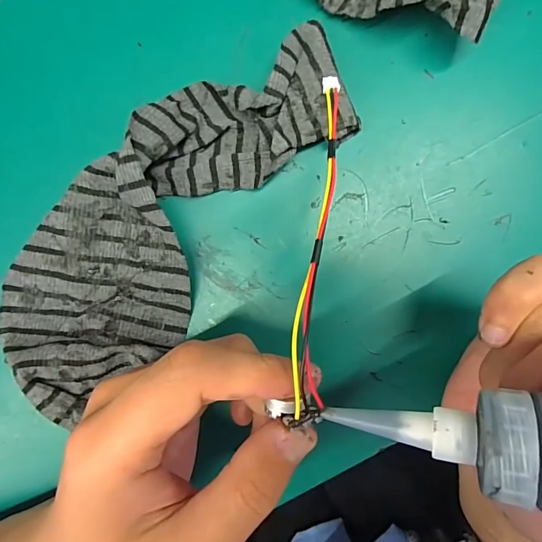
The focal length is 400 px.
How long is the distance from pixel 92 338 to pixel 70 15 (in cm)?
19.2

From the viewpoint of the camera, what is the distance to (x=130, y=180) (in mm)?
178

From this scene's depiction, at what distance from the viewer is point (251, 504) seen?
4.96 inches

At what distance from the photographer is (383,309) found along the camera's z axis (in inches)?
8.13

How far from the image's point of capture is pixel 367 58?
20.4 cm

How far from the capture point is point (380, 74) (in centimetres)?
20.5

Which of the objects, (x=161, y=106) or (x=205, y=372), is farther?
(x=161, y=106)

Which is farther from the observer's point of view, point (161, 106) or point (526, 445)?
point (161, 106)

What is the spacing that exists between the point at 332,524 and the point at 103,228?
0.33 meters

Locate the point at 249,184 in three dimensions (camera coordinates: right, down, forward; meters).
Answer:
(-0.011, -0.043, 0.201)

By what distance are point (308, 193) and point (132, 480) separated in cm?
14.7

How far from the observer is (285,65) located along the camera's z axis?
19.1 centimetres

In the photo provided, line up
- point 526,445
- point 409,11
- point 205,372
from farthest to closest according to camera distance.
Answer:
point 409,11 → point 205,372 → point 526,445

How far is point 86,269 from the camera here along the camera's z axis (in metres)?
0.20

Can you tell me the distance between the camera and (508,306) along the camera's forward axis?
13.6 cm

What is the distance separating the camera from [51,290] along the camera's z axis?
201 mm

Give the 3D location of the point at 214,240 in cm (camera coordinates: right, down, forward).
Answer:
(-3.0, -1.6, 20.8)

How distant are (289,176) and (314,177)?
1.3cm

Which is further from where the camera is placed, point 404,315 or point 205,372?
point 404,315

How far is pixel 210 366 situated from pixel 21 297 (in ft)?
0.45

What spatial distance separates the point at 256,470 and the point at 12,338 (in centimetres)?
14.6

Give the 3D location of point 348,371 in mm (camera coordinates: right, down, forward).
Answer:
(40, 52, 206)

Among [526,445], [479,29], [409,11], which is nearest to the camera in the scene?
[526,445]
